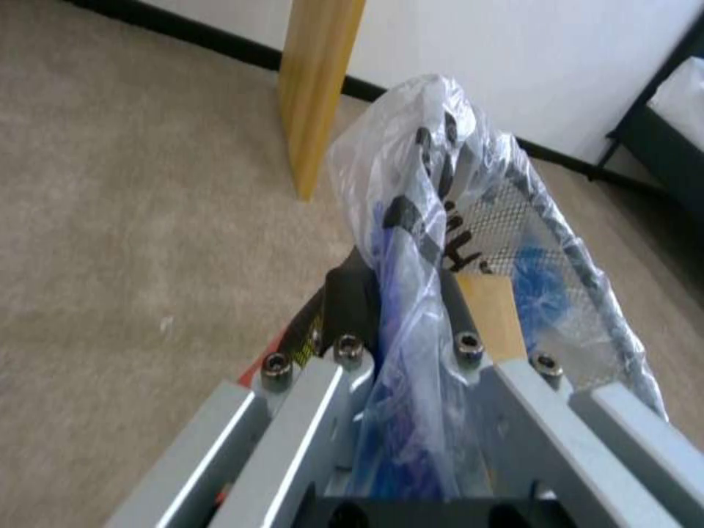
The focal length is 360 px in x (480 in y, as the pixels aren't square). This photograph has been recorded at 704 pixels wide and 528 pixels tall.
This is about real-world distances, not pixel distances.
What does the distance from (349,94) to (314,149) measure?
0.532 m

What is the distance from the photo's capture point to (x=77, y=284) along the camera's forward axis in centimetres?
51.1

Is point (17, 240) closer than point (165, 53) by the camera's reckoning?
Yes

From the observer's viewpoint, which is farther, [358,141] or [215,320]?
[215,320]

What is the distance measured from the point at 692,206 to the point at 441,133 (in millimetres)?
1877

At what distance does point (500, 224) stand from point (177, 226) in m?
0.594

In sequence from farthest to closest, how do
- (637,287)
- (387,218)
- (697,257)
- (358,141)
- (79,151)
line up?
(697,257) → (637,287) → (79,151) → (358,141) → (387,218)

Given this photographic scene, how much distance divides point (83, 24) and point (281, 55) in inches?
19.59

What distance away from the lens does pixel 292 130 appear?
87.7cm

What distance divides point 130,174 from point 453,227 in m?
0.671

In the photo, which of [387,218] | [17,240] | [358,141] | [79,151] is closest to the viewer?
[387,218]

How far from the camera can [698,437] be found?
90.9cm

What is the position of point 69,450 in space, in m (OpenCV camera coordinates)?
(-0.324, 0.162, 0.404)

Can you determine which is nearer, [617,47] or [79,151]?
[79,151]

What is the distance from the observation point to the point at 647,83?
5.169 feet

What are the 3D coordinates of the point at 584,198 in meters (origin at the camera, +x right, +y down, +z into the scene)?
(1.057, -0.219, 1.604)

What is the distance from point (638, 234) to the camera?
161.2 centimetres

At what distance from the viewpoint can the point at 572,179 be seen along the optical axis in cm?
168.1

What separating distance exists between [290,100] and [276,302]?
1.500ft

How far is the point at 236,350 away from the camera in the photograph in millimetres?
552

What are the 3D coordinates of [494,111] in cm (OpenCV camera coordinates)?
(57.9, -45.9, 143.4)

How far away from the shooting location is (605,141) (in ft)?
5.637

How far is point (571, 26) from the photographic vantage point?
131.5 centimetres
